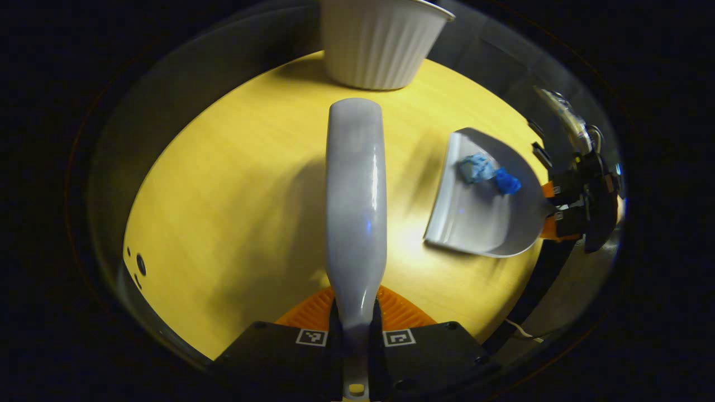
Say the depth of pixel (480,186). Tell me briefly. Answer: The distance from the camera to pixel (480,186) is 18.9 cm.
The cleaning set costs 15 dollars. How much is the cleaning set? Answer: The cleaning set costs 15 dollars.
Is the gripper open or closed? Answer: Closed around a grey handle
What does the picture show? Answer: A wide-angle view of a yellow table with a ribbed white bin, a dustpan holding crumpled blue bits, and a gripper holding a grey handled tool.
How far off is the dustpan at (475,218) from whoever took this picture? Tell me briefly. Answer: The dustpan at (475,218) has a depth from the camera of 18.1 cm.
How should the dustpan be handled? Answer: Keep it level to avoid spills
